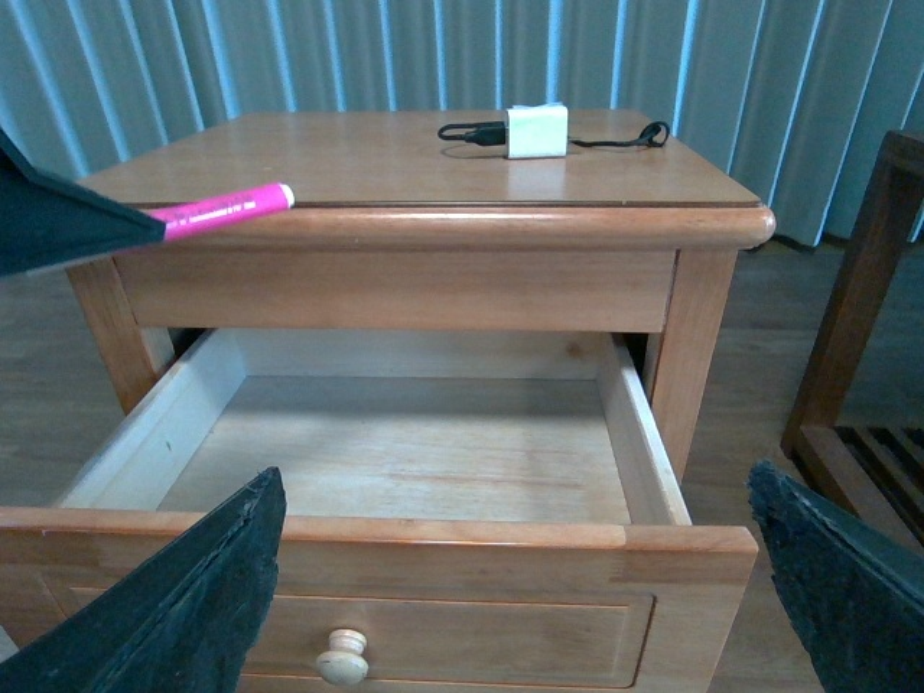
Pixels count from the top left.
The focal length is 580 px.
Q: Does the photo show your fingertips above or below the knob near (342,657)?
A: above
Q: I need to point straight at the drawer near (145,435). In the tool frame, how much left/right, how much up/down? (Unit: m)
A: left: 0.227, then down: 0.175
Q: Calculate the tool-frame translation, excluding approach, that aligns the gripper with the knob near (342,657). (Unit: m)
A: left: 0.065, then down: 0.190
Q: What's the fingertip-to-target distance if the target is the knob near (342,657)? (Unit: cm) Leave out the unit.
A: 21.8
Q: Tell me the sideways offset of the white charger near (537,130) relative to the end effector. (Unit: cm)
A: right: 4.9
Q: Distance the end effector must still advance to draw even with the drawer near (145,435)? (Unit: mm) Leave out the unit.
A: 234
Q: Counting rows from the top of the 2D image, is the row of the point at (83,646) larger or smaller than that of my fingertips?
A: larger
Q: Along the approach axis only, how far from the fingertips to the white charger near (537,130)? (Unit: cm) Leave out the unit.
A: 40.2
